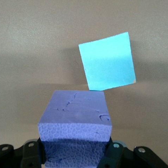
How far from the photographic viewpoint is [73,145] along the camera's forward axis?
115mm

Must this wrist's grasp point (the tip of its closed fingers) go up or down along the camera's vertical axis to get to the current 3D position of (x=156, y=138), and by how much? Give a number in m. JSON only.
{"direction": "down", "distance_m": 0.037}

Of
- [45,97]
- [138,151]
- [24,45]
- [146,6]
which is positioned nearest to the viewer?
[138,151]

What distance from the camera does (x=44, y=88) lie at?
233mm

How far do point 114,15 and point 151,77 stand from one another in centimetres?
11.5

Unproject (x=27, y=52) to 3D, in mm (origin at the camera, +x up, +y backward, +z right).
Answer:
(50, -220, -92)

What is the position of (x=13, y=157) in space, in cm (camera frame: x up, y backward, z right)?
(-5.7, -10.4, -5.4)

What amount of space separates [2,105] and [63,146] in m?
0.183

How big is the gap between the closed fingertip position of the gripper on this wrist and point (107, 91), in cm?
9.6

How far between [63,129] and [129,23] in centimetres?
17.9

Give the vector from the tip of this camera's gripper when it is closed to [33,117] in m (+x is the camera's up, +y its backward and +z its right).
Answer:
(0.003, -0.083, -0.084)

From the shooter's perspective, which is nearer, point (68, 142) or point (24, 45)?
point (68, 142)

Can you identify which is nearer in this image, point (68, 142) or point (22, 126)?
point (68, 142)

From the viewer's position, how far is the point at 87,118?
0.114 m

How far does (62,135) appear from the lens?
112 mm

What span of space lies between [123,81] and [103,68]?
0.030 metres

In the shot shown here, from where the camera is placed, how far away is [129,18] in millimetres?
201

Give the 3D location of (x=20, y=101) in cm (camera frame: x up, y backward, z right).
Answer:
(-3.1, -24.0, -11.3)

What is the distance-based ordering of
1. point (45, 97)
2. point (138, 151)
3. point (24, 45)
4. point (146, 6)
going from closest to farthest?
point (138, 151), point (146, 6), point (24, 45), point (45, 97)

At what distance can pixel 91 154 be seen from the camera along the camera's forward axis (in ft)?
0.387

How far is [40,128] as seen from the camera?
10.9 cm

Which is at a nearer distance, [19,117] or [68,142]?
[68,142]

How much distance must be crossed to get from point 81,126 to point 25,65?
0.535 feet

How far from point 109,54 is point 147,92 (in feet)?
0.375

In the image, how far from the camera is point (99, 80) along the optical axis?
0.546ft

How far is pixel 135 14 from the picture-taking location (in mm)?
199

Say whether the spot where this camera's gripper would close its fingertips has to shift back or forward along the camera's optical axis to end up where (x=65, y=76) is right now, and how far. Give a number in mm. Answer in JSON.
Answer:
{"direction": "forward", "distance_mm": 62}
